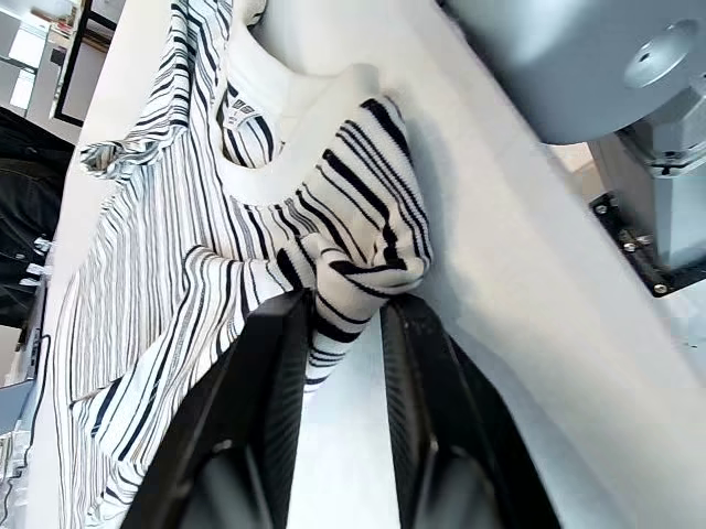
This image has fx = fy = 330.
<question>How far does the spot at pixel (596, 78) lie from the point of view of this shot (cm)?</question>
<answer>I'd estimate 12.3 cm.</answer>
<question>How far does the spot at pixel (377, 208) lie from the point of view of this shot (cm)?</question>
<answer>I'd estimate 9.3 cm.</answer>
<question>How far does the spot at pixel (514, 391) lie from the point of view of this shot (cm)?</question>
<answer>I'd estimate 8.0 cm.</answer>
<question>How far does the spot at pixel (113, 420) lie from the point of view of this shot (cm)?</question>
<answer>I'd estimate 17.1 cm.</answer>
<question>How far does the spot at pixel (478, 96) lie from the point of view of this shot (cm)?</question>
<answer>I'd estimate 9.0 cm.</answer>
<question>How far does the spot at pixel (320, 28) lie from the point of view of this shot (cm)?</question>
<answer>I'd estimate 14.3 cm.</answer>
